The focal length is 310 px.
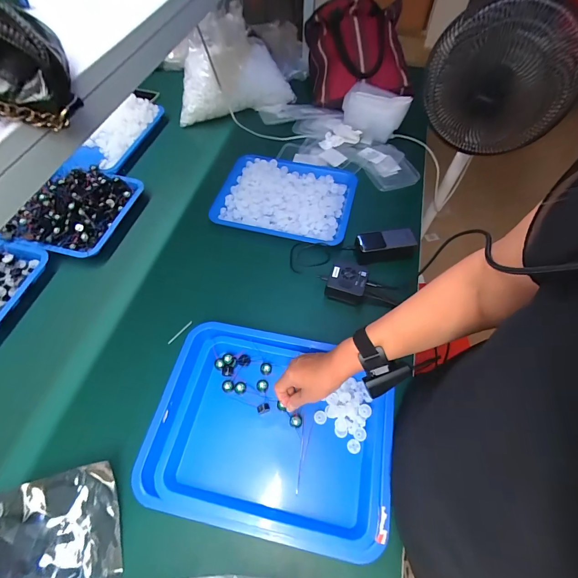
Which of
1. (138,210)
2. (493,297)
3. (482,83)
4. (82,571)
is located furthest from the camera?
(138,210)

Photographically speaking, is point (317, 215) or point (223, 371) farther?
point (317, 215)

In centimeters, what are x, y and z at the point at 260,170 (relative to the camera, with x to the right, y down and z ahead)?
(-7.2, -30.3, 80.3)

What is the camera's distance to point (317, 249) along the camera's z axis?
714 millimetres

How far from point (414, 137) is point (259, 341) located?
0.73 m

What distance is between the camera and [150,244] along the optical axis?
2.676 ft

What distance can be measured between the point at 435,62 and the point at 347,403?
753 mm

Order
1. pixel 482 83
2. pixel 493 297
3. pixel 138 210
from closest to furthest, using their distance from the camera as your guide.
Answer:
pixel 493 297 < pixel 482 83 < pixel 138 210

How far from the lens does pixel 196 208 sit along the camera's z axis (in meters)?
0.85

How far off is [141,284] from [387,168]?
720mm

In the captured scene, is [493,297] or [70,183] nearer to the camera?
[493,297]

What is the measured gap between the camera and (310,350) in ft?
1.89

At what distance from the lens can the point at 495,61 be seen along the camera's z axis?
628 millimetres

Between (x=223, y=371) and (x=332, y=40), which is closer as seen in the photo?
(x=223, y=371)

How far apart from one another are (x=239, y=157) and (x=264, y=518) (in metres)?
0.80

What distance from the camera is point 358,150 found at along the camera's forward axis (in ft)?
2.88

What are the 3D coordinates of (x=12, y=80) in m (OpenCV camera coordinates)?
(-0.217, -0.164, 0.247)

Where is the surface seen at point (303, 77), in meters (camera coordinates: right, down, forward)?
(0.046, -0.660, 0.978)

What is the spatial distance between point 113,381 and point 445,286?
28.28 inches

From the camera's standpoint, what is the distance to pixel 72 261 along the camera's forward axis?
717mm

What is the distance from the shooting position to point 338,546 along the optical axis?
0.43 meters

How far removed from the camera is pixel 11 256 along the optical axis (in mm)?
678

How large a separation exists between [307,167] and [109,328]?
0.64m
